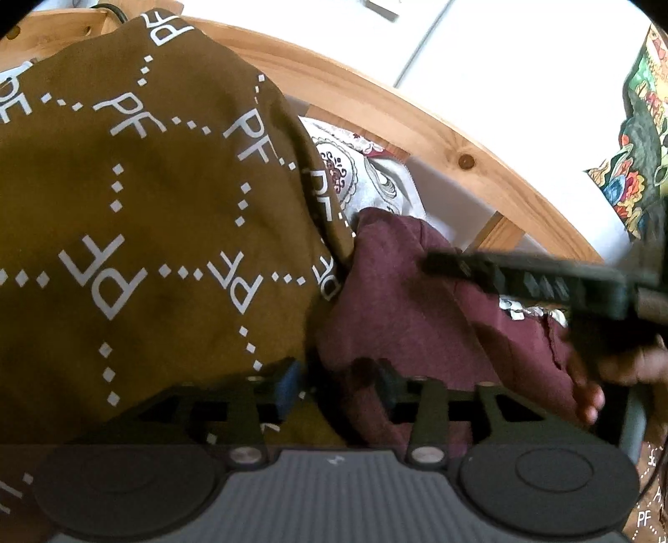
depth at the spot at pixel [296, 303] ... 6.8in
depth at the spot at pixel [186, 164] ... 4.8in
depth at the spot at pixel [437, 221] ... 15.1in
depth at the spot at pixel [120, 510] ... 1.3in
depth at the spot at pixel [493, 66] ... 11.3in
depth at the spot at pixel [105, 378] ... 3.2in
